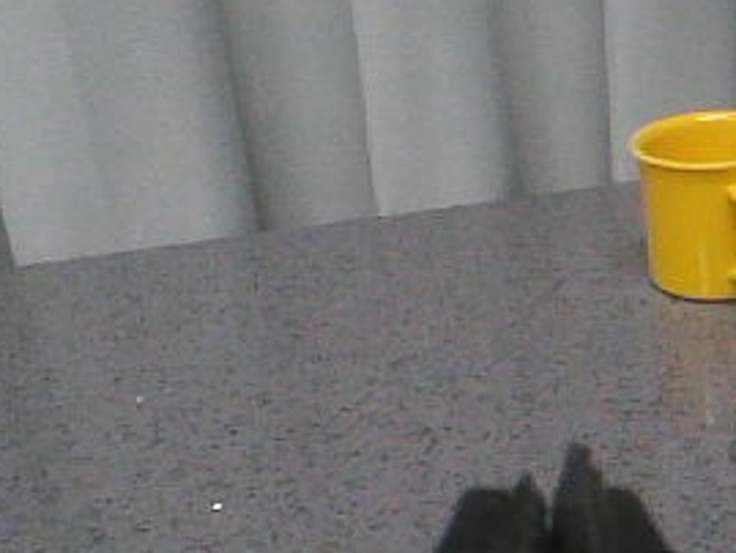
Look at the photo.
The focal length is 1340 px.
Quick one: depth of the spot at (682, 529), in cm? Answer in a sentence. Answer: The spot at (682, 529) lies at roughly 44 cm from the camera.
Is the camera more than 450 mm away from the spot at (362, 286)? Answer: Yes
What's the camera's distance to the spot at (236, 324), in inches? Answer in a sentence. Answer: Seen from the camera, the spot at (236, 324) lies at a depth of 26 in.
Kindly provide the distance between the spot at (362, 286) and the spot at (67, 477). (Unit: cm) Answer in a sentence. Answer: A string stretched from the spot at (362, 286) to the spot at (67, 477) would measure 19 cm.
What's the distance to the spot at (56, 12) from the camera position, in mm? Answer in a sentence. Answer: Relative to the camera, the spot at (56, 12) sits at a depth of 726 mm.
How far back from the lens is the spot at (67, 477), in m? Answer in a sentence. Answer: The spot at (67, 477) is at a depth of 0.54 m.
